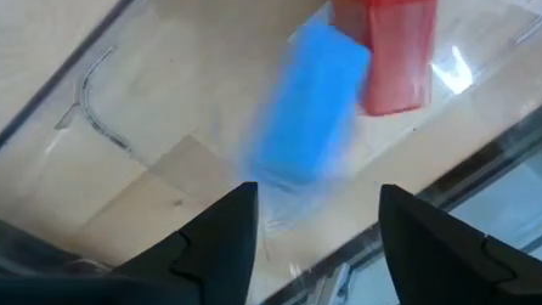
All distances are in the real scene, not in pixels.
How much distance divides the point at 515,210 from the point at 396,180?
0.109 metres

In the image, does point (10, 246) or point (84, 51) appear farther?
point (10, 246)

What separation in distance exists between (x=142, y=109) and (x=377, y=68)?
0.368ft

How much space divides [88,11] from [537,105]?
0.253 metres

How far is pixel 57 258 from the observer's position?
0.228 meters

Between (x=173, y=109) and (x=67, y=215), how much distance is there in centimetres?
8.8

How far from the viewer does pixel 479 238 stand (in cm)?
7.3

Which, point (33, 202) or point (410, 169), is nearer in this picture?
point (33, 202)

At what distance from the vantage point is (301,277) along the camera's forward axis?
0.943 ft

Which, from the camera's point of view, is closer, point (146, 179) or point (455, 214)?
point (146, 179)

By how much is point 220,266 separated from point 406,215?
0.042 meters

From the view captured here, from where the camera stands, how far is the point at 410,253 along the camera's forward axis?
85 mm

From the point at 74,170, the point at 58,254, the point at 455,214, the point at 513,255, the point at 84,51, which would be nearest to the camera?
the point at 513,255

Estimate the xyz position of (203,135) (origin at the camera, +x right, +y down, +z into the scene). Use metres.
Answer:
(-0.035, -0.009, 0.206)

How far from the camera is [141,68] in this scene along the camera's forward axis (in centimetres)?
18.1

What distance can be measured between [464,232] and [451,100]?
0.167 m

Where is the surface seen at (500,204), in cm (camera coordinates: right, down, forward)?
(16.5, 3.8, 28.0)

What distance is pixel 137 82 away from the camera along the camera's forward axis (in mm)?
184

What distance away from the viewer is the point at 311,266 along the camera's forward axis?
28.4 centimetres

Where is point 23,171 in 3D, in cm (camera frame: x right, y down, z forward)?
(-12.5, 1.0, 20.1)

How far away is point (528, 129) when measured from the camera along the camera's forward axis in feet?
0.802

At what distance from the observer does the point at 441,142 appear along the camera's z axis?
23.9cm

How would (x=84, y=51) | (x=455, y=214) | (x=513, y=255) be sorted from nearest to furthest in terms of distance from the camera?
(x=513, y=255), (x=84, y=51), (x=455, y=214)
